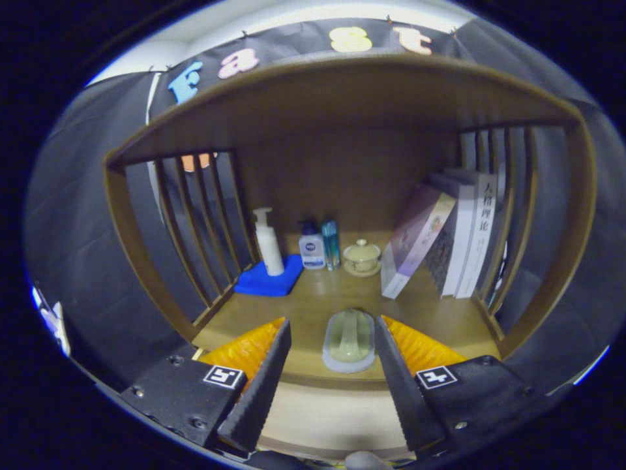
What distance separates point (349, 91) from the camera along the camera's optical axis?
0.164 metres

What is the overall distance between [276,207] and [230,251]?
16.8cm

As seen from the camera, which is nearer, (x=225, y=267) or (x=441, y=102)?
(x=441, y=102)

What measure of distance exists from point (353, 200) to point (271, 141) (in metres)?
0.248

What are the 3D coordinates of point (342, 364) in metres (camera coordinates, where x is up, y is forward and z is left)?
(-0.198, 0.226, -0.033)

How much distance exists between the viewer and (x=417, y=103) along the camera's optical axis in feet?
0.608

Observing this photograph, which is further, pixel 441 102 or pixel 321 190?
pixel 321 190

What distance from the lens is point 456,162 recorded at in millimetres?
353

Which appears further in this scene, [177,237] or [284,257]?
[284,257]

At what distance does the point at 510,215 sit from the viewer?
194mm

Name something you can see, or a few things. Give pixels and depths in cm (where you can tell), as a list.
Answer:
- white pump bottle [269, 245]: 47.5 cm
- cabinet [325, 414]
- blue cloth [266, 281]: 45.4 cm
- small bottle [312, 249]: 50.0 cm
- wooden countertop [318, 300]: 40.4 cm
- clear case [349, 341]

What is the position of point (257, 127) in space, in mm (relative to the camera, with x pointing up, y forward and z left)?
(195, 285, 94)

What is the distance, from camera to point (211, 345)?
0.969ft

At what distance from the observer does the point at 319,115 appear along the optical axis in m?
0.259

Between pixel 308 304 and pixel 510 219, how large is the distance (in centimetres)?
39.7

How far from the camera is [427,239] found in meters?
0.299

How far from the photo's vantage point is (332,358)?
0.776 ft

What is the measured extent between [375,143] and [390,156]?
45 mm
